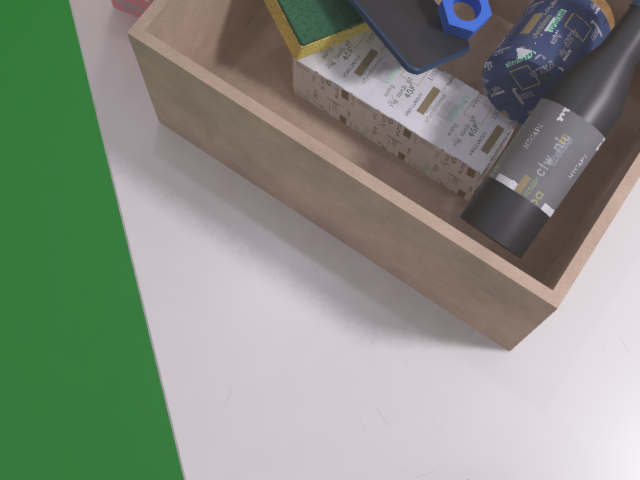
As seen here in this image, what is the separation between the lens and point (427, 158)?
0.856 meters

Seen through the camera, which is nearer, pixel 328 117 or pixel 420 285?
pixel 420 285

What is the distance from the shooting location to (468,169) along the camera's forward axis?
2.702ft

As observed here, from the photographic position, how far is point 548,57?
0.761m

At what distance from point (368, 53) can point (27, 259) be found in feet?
3.455

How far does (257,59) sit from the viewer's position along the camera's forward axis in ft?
3.036

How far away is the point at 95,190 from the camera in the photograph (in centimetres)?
174.5

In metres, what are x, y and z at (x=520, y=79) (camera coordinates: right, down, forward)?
(0.170, -0.136, 0.784)

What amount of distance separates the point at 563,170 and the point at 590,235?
0.057 m

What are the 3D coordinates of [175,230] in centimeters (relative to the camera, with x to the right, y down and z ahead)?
(-13.6, -0.9, 87.3)

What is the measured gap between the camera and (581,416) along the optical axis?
82.6cm

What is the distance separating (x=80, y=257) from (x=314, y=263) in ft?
3.105

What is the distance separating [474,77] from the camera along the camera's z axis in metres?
0.923

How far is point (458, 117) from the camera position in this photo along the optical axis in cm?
83.2

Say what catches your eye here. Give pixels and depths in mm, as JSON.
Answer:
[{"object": "jar", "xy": [542, 51], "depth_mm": 763}, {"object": "nut", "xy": [461, 26], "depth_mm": 785}]

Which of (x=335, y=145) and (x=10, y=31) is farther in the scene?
(x=10, y=31)

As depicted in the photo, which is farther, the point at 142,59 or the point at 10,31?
the point at 10,31

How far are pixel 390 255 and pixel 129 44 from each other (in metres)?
0.349
